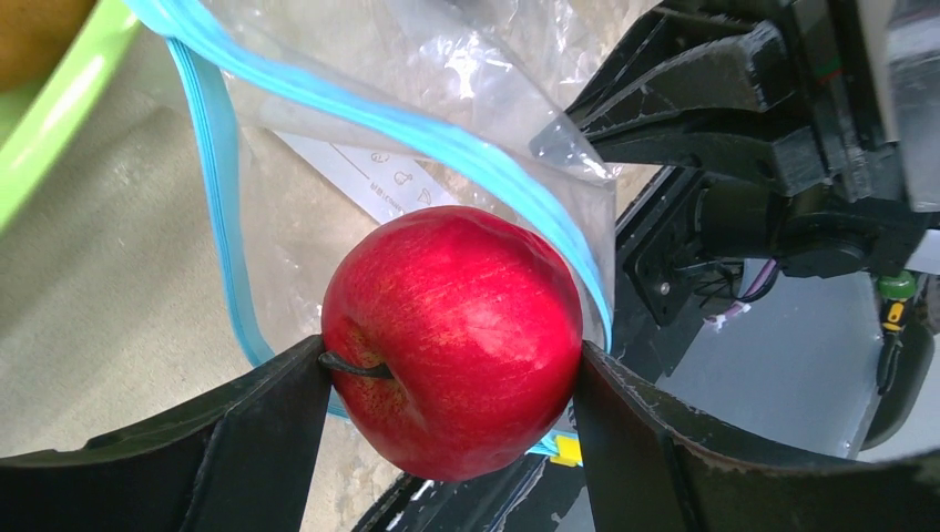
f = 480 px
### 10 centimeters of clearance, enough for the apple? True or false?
true

